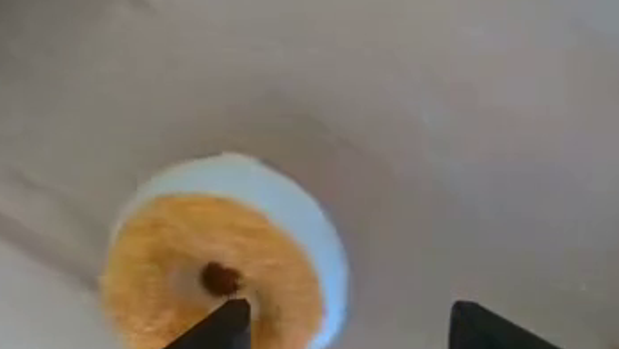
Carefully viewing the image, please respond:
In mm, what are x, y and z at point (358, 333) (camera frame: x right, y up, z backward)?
(12, -38, -136)

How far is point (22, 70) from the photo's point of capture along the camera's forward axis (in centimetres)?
12.2

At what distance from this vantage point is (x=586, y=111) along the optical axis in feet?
0.396

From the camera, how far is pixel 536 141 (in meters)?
0.123

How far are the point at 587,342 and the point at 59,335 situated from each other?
12.8cm

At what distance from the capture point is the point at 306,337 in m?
0.113

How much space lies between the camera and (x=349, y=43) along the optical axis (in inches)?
4.71

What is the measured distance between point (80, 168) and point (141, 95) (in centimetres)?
2.2

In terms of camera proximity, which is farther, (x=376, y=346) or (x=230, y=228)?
(x=376, y=346)

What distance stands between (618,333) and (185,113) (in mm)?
111

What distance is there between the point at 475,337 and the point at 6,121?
10.5 centimetres

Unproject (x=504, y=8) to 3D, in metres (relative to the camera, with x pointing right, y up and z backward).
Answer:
(0.038, 0.032, -0.117)

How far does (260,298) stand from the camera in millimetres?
111

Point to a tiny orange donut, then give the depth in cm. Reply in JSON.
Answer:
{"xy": [216, 269], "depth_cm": 11.6}

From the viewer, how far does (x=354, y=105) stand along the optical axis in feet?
0.402

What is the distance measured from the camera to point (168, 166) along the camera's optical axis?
0.415ft
